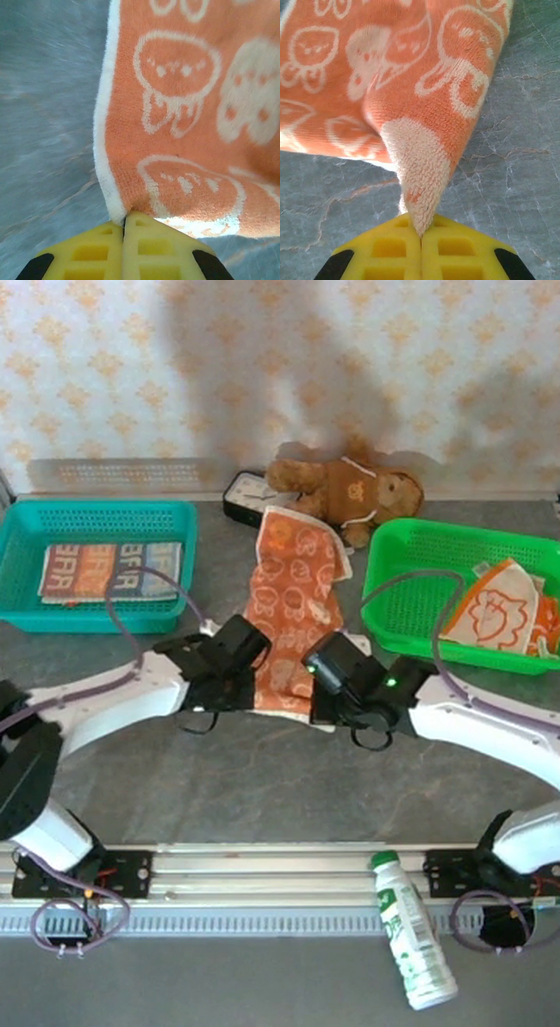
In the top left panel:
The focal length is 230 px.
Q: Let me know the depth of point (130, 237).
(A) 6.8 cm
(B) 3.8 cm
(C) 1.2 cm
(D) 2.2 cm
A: (A)
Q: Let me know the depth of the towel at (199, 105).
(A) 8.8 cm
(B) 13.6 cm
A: (B)
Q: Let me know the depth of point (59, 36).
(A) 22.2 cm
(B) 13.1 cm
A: (B)
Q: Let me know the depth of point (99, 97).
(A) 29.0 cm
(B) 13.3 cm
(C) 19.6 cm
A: (B)
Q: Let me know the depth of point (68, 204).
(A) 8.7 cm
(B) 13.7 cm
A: (B)
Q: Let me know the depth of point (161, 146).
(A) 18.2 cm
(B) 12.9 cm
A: (B)
